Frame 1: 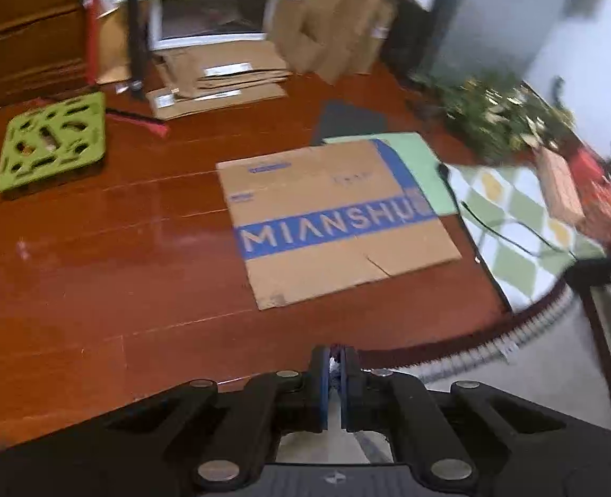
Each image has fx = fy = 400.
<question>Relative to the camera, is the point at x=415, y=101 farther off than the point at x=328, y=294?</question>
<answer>Yep.</answer>
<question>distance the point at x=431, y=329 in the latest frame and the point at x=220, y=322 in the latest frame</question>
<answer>41.5 centimeters.</answer>
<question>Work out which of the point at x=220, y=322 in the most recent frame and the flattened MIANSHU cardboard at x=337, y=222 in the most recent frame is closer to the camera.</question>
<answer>The point at x=220, y=322 in the most recent frame.</answer>
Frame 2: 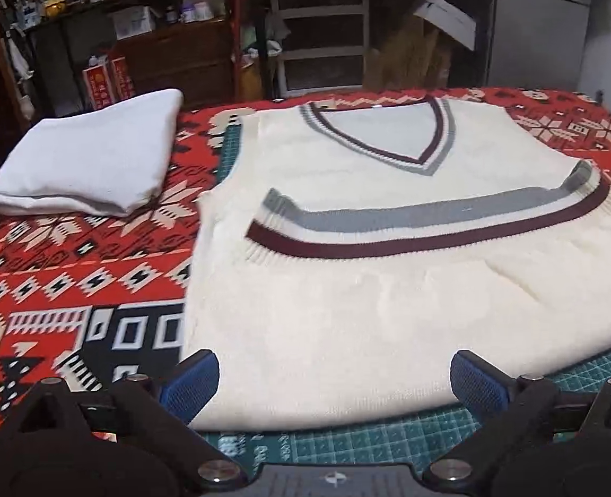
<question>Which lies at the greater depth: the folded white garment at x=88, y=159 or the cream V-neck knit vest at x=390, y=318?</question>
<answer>The folded white garment.</answer>
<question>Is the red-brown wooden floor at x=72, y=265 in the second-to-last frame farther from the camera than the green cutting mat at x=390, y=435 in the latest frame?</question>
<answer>Yep.</answer>
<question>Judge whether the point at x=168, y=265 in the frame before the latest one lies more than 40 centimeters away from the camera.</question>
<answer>Yep.</answer>
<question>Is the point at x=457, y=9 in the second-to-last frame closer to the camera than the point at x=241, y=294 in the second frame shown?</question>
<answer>Nope.</answer>
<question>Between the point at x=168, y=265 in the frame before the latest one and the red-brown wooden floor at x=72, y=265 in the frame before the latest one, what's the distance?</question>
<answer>22.0 centimeters.</answer>
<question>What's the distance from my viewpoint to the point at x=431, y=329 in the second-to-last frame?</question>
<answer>75.5 centimeters.</answer>
